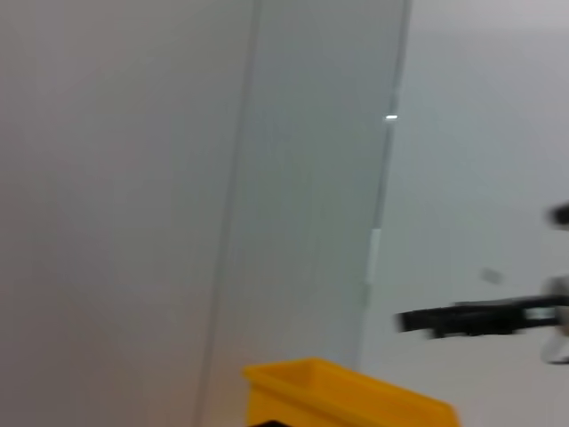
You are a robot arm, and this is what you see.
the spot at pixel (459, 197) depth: 88.8 centimetres.
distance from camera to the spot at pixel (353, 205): 89.1 centimetres.
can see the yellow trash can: Yes.
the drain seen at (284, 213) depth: Not found.
